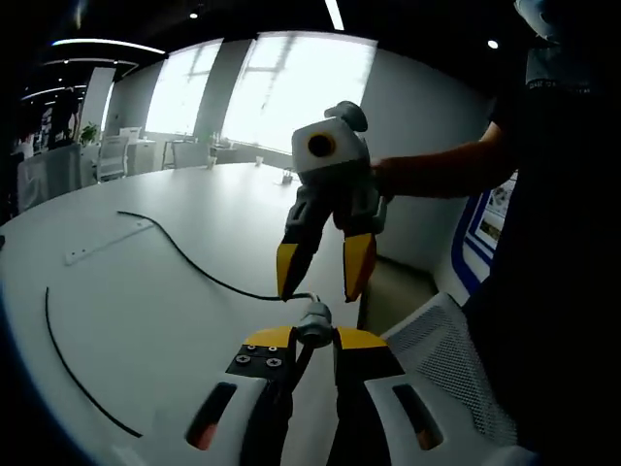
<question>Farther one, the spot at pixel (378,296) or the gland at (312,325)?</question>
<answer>The spot at pixel (378,296)</answer>
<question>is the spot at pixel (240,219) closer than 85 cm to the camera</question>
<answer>Yes</answer>
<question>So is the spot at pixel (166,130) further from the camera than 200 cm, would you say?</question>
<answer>Yes</answer>
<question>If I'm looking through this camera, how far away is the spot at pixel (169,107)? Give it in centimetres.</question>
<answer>273.6 cm</answer>
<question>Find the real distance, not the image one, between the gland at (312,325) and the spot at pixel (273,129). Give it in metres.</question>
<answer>2.896 m</answer>
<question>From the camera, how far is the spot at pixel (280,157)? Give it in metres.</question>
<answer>2.558 m</answer>
